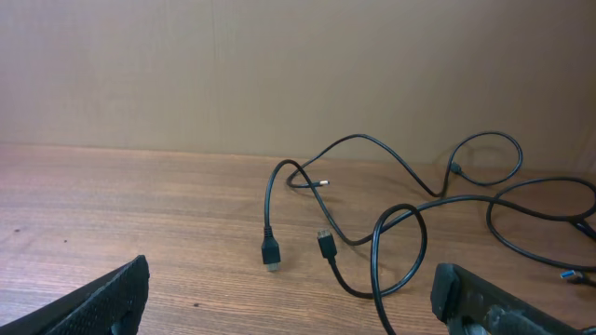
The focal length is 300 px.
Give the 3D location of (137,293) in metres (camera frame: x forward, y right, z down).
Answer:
(0.088, -0.046, 0.037)

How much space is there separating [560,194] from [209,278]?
58.3 centimetres

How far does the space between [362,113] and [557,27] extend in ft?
1.094

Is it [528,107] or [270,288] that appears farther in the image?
[528,107]

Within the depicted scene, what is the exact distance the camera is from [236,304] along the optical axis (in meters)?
0.306

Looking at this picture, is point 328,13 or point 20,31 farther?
point 20,31

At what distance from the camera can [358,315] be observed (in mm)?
295

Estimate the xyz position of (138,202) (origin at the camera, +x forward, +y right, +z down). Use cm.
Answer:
(47.7, -24.9, 5.7)

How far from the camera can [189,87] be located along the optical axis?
600 mm

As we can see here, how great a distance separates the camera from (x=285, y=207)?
47.1cm

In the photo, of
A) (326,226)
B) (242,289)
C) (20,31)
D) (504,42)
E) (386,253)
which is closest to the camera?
(242,289)

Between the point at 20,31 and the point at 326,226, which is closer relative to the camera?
the point at 326,226

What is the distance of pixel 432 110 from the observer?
0.567 metres

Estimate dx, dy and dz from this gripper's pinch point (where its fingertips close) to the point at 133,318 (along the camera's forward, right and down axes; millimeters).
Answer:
(-8, -46, 9)

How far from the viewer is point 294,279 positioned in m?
0.338

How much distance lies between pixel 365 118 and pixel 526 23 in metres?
0.296

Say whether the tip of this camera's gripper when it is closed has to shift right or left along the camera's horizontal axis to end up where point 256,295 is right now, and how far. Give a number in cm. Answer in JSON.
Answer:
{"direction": "left", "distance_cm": 4.0}

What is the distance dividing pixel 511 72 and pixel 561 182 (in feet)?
0.748

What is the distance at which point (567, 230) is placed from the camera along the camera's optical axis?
1.396 feet

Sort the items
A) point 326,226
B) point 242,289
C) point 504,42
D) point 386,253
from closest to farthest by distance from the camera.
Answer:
point 242,289 < point 386,253 < point 326,226 < point 504,42

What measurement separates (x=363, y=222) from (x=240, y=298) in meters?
0.205

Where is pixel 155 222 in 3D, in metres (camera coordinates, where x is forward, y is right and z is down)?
(0.429, -0.198, 0.080)

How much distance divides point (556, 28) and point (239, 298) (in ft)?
2.053

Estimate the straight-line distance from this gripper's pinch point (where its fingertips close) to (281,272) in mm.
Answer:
268

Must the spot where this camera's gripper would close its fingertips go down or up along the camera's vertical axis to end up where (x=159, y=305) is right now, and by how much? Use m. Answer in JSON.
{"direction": "down", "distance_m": 0.106}

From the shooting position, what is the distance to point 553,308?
305 millimetres

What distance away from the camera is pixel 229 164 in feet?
2.008
